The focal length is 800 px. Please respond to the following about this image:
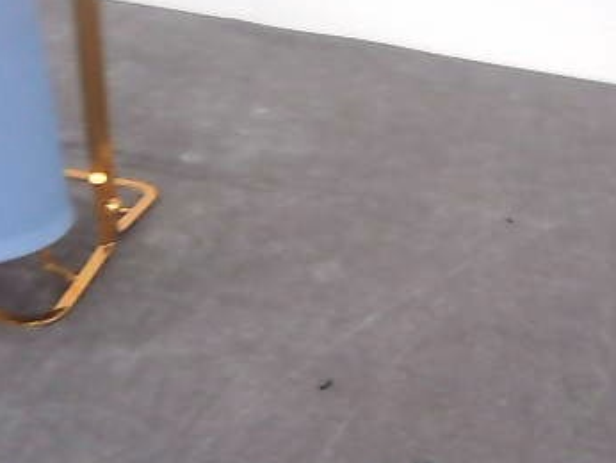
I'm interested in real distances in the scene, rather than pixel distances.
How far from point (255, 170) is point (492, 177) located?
0.474ft

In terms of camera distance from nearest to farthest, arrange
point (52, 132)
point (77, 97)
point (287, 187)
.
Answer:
1. point (52, 132)
2. point (287, 187)
3. point (77, 97)

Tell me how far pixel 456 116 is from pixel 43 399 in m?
0.37

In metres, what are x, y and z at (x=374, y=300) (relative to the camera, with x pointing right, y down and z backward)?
(0.030, 0.031, -0.367)

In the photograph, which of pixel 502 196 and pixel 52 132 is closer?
pixel 52 132

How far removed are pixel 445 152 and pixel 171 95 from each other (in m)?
0.19

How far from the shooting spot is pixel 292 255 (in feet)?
1.30

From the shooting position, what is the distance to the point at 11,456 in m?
0.27

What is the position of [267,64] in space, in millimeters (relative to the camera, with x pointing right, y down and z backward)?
(-29, -125, -632)

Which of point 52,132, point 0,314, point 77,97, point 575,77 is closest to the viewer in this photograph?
point 52,132

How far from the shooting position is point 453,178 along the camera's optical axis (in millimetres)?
487

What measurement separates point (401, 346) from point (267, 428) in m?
0.07

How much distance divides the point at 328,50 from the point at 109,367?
0.42m

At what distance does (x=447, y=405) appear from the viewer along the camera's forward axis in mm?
305

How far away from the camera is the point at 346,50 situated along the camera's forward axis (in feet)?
2.24

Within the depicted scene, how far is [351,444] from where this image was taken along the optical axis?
28.4 cm

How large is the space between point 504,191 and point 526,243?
0.202ft

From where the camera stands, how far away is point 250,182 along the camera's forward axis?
46.0 cm

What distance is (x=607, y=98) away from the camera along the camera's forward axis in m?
0.64

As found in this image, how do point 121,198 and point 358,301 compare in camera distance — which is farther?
point 121,198

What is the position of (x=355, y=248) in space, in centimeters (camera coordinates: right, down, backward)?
(2.4, 0.8, -40.5)

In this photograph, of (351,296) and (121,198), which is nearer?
(351,296)

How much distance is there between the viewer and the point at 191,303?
0.35 metres
